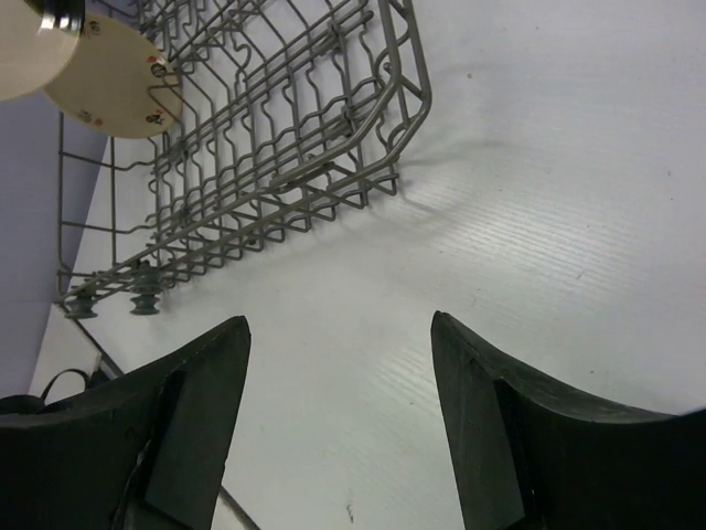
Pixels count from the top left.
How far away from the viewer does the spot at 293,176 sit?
24.9 cm.

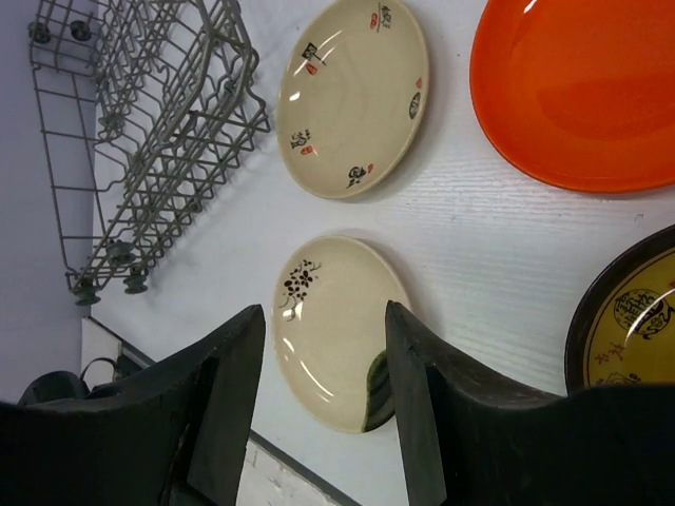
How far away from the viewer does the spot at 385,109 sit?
30.5 cm.

